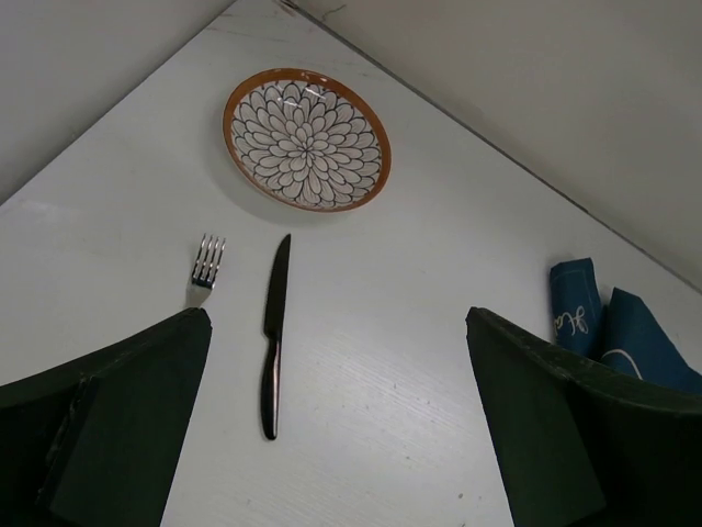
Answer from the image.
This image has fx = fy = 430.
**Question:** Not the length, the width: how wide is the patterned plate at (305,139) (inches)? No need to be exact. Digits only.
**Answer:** 8

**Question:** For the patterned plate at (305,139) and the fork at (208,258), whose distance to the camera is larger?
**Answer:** patterned plate

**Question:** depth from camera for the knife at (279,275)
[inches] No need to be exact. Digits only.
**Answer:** 18

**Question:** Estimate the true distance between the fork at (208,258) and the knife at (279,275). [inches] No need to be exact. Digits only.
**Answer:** 3

